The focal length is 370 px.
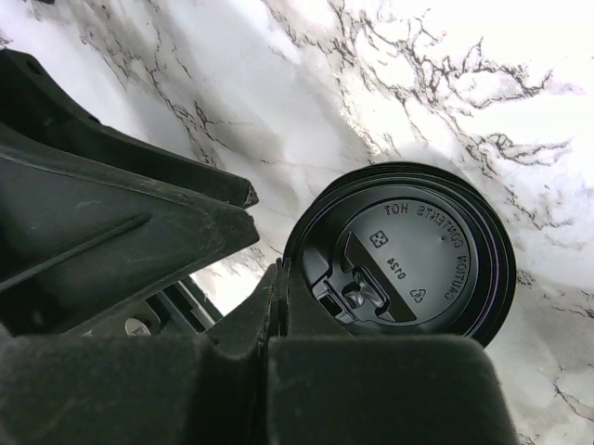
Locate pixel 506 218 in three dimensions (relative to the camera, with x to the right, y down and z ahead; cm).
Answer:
(9.1, -0.3, 15.9)

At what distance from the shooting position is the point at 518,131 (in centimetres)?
14.6

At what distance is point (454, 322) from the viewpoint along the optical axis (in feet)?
0.506

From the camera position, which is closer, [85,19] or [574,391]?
[574,391]

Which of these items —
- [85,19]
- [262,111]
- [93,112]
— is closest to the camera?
[262,111]

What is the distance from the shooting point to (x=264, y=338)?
7.8cm

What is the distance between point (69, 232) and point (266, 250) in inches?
4.91

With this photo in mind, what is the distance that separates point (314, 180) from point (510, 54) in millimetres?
102

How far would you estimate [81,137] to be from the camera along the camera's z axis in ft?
0.518

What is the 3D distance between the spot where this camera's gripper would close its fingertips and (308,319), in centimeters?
6.0

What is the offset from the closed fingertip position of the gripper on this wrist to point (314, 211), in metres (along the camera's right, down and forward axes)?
(0.012, -0.025, 0.001)

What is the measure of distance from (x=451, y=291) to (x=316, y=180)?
0.086m

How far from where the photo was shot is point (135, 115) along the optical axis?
0.238m

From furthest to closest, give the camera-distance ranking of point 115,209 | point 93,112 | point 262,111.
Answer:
point 93,112 → point 262,111 → point 115,209

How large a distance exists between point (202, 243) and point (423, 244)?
0.287ft

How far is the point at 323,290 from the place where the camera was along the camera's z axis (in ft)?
0.512

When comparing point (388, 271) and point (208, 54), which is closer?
point (388, 271)

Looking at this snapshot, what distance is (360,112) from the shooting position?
6.79 inches

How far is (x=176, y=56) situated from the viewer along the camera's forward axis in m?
0.208

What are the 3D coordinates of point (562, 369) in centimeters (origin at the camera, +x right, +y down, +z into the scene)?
(12.4, 6.8, 16.9)

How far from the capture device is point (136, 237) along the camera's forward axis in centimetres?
11.8

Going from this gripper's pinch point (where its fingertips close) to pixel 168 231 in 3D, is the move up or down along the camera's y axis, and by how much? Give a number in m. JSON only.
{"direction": "up", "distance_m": 0.017}

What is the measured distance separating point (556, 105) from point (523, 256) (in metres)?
0.064

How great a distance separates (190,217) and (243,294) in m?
0.136

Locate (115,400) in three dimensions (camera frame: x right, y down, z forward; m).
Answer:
(-0.016, 0.015, 0.030)

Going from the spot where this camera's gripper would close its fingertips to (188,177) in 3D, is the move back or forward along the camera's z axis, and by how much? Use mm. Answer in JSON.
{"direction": "forward", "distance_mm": 21}
